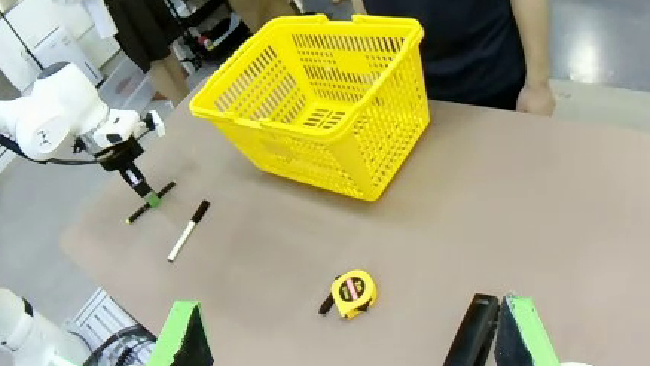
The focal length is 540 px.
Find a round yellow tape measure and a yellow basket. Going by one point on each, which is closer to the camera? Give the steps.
Round yellow tape measure: pixel (353, 293), depth ≈ 70.4 cm
Yellow basket: pixel (320, 98), depth ≈ 106.0 cm
Comparison: 70.4 < 106.0
Answer: round yellow tape measure
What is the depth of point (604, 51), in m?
2.23
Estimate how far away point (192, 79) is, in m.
3.50
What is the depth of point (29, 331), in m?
0.89
